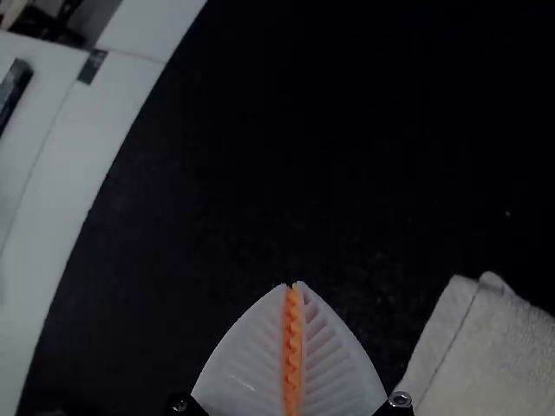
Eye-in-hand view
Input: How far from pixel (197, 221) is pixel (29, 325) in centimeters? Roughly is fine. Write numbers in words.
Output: Twenty-eight centimetres.
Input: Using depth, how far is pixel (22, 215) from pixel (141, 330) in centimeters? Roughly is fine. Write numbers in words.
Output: Thirty centimetres.
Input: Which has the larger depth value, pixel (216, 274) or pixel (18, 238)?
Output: Pixel (18, 238).
